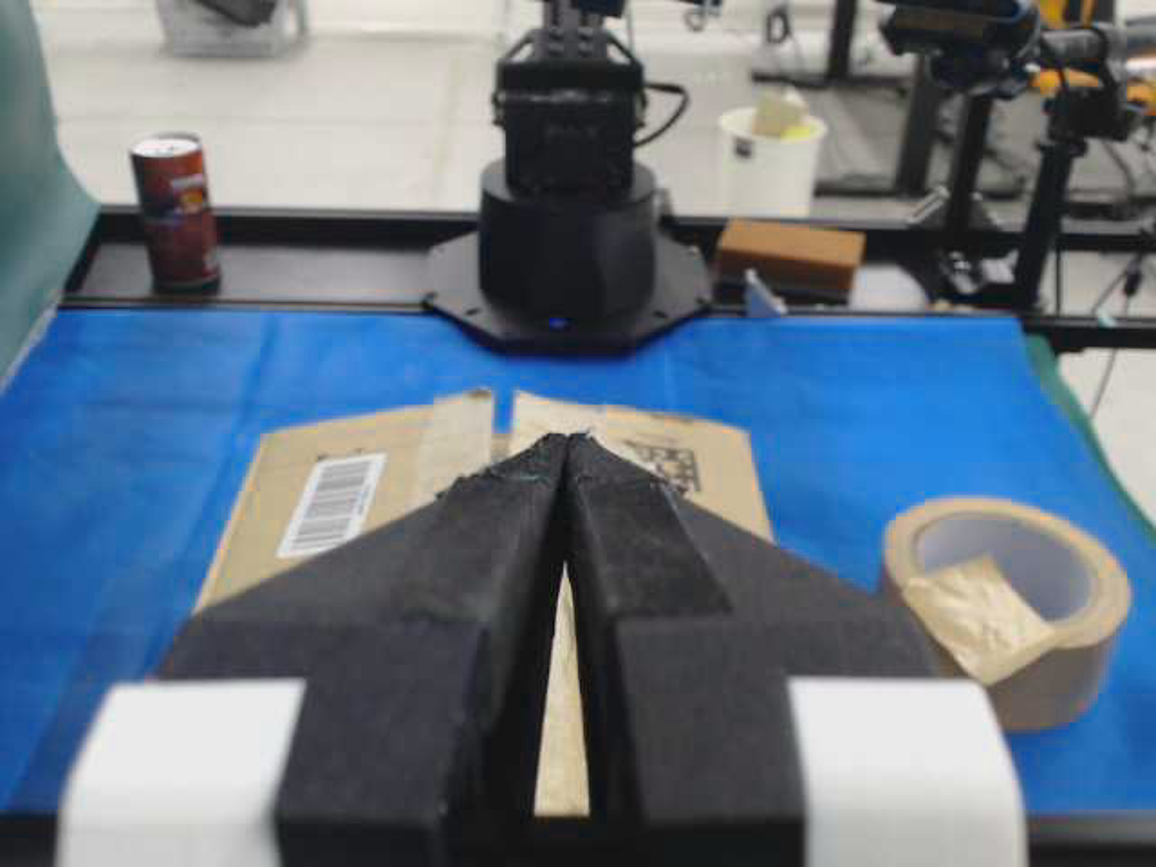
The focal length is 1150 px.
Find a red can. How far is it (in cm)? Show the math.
Position in the image: (174, 206)
Endpoints: (143, 224), (212, 212)
Span in pixels = √((212 − 143)² + (224 − 212)²) = 70 px
True span ≈ 4.9 cm
Distance from the camera = focal length × true span / span in pixels = 1150 × 4.9 / 70 = 80.5 cm
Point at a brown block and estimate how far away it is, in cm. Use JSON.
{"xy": [793, 251], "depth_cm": 85.2}
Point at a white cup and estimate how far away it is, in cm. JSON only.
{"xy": [772, 159], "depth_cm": 236.8}
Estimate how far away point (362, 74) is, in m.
3.39
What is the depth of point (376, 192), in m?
2.65
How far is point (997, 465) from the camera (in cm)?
67.0
